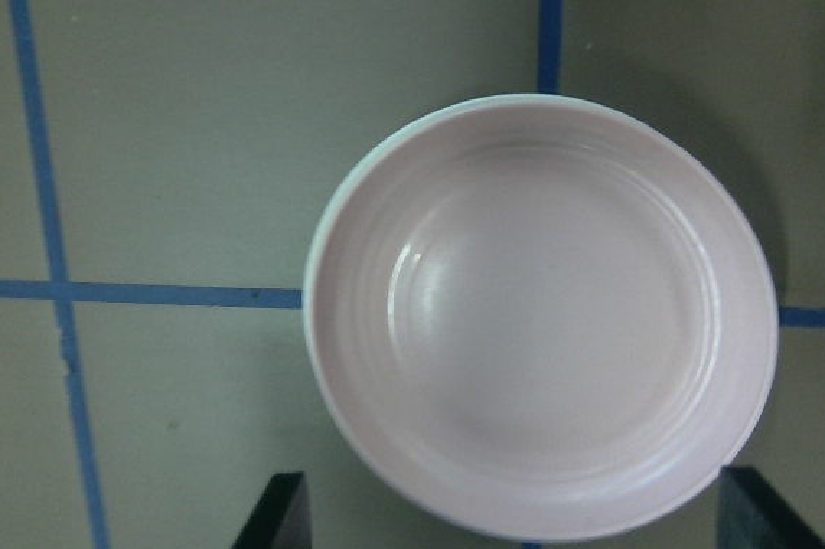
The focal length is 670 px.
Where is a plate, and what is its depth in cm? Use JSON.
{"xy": [541, 317], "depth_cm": 31.9}
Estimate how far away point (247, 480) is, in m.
0.360
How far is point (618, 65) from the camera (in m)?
0.295
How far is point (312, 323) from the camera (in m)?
0.306
